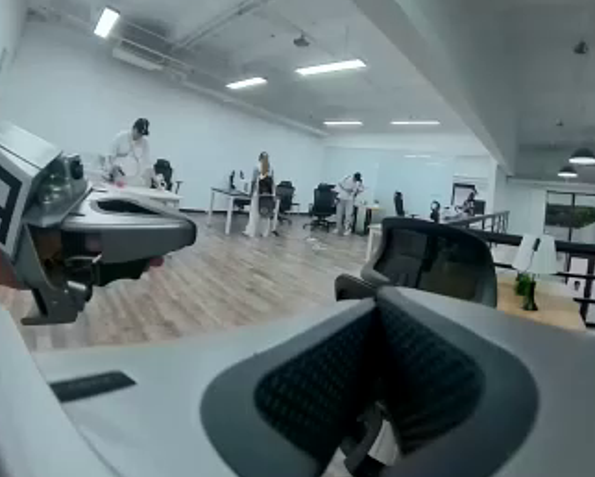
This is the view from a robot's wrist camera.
From the camera, how far is point (163, 117)? Roughly is fine. Tell me briefly.
Around 559 cm.
how far is point (571, 23) from point (163, 117) in real life
Roughly is fine. Tell me briefly.
Close to 723 cm.
In three-dimensional space, how far apart are point (204, 23) and point (307, 259)? Roughly is fine. Tell me briefly.
403 cm or so.
How far off is point (204, 23) from whoever took this picture? Roughly is fine. Tell me briefly.
I'd estimate 363 cm.
I'd like the distance from the camera to point (244, 257). Roughly is fine. Tell me briefly.
That's 413 cm.
How far is it from point (468, 43) over to point (331, 100)? Roughly is fine. Tell me briefly.
~496 cm
Which is closer: point (331, 100), point (468, 43)? Tell me briefly.
Point (468, 43) is closer.
Depth of point (571, 23) from the viewer? Roughly is fine. Tell me briefly.
It's about 143 cm away.
